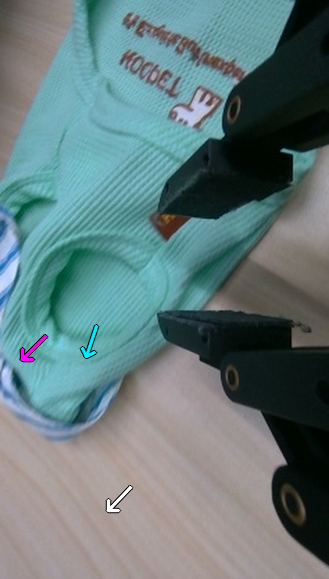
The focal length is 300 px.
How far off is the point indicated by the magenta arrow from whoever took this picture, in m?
0.160 m

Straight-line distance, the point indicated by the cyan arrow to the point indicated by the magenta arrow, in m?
0.037 m

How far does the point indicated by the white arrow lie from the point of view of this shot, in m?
0.150 m

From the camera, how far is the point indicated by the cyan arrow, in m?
0.154 m

